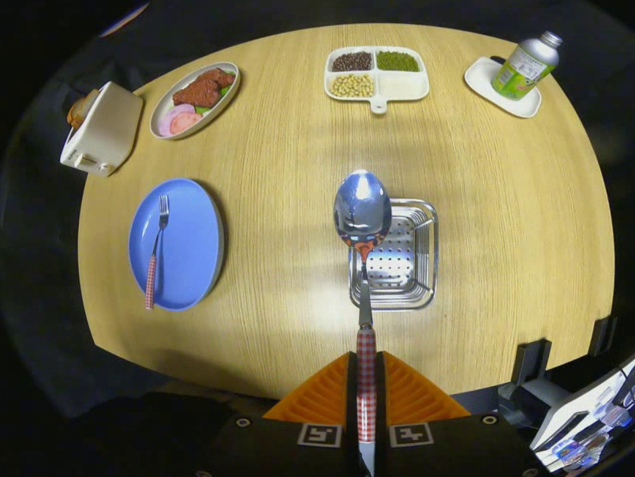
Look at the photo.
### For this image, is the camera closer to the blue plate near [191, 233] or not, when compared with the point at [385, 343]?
No.

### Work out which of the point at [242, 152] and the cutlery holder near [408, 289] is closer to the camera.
The cutlery holder near [408, 289], I think.

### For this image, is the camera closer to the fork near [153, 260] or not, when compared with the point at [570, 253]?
No.

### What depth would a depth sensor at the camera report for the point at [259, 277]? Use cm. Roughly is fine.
It's 32 centimetres away.

